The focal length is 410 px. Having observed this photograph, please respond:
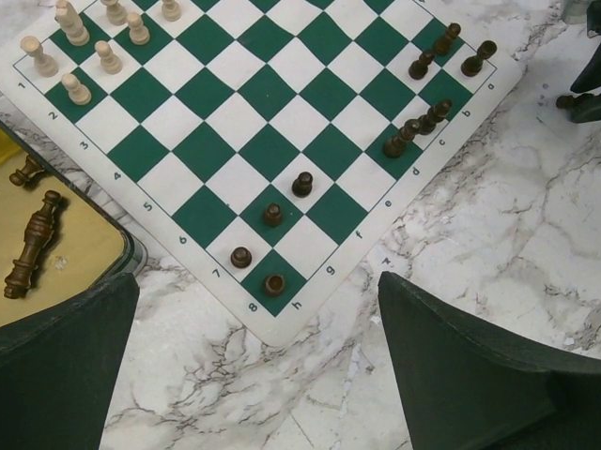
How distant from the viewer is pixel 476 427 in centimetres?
8.0

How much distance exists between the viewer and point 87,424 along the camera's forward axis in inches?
4.15

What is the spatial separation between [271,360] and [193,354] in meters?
0.06

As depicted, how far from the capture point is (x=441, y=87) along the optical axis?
1.199 feet

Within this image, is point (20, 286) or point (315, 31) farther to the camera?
point (315, 31)

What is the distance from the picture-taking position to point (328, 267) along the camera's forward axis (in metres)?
0.32

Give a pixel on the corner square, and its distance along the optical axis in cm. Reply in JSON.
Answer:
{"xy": [274, 284], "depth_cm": 30.0}

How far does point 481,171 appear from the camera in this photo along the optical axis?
35.4 cm

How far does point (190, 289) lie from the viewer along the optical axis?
300mm

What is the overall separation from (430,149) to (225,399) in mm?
258

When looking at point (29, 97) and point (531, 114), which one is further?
point (531, 114)

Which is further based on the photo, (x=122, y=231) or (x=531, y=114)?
(x=531, y=114)

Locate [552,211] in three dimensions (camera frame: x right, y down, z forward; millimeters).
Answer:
(212, -11, 355)

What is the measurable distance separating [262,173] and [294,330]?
125mm

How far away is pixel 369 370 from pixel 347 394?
0.02 meters

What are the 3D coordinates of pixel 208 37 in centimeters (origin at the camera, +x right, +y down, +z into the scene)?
(-7.9, -16.1, 34.6)

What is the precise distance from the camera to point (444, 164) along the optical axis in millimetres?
350

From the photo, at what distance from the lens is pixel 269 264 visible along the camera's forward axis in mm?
312
